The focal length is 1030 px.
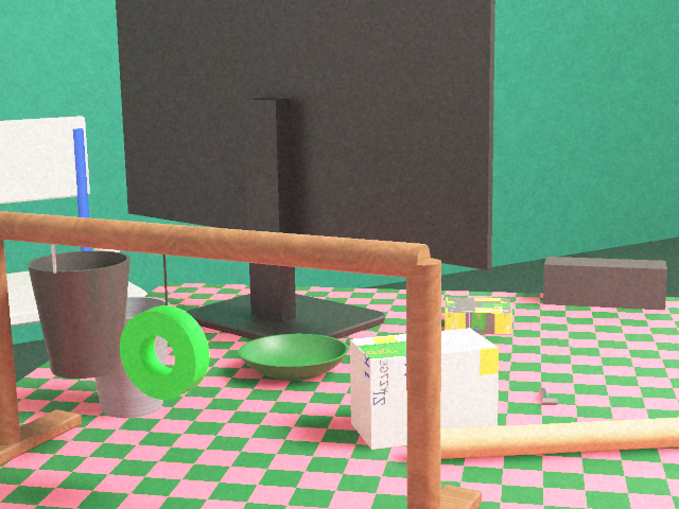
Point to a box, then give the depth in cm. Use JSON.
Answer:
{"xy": [388, 385], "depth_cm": 88.5}

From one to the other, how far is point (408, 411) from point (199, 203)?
28.87 inches

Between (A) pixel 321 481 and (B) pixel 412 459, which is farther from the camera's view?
(A) pixel 321 481

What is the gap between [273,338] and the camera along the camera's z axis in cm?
114.7

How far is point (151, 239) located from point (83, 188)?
197.1cm

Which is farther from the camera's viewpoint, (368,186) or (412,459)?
(368,186)

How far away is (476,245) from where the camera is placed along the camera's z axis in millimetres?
1086

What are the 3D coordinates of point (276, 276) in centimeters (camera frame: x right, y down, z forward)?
(-7.7, 2.7, 125.8)

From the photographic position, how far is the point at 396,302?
138.6 cm

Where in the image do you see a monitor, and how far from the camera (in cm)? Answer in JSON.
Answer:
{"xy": [311, 134], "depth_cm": 121.6}

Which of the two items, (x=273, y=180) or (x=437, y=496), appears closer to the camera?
(x=437, y=496)

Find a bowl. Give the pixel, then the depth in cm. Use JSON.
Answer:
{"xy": [293, 355], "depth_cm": 114.0}

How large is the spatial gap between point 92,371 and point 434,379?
0.32 m

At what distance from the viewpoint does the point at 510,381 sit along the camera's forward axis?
1066 mm

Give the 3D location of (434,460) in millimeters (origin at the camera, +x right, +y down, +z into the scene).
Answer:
(64, 140, 700)

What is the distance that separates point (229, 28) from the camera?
1.28 m

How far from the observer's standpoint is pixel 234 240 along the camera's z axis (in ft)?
2.41

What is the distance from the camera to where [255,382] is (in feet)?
3.52

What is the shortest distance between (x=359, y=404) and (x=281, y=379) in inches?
6.55

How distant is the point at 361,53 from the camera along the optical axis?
3.760ft
